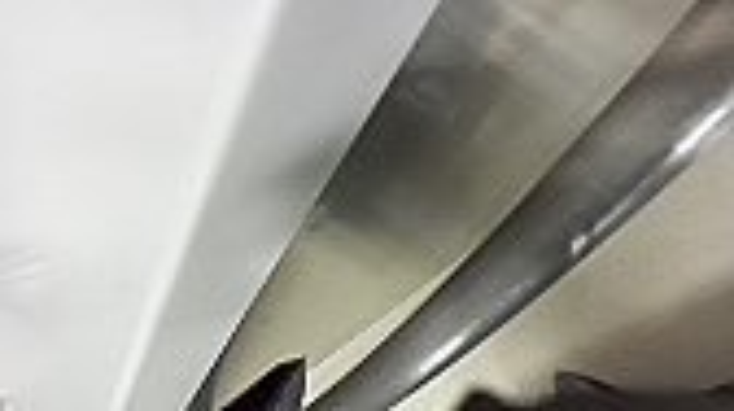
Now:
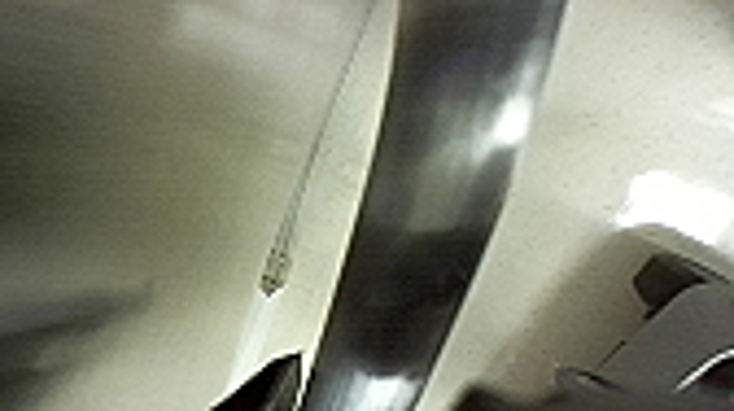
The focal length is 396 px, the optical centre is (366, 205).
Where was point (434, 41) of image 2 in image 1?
moved
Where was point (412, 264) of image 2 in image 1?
moved
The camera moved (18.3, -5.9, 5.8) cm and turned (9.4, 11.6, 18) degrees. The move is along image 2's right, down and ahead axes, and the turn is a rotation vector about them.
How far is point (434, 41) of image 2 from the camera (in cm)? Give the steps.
Match in image 1: it moved, so can't triangulate
Depth by eye ≈ 9.9 cm
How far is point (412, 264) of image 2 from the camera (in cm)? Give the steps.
Match in image 1: it moved, so can't triangulate
Depth by eye ≈ 11.4 cm
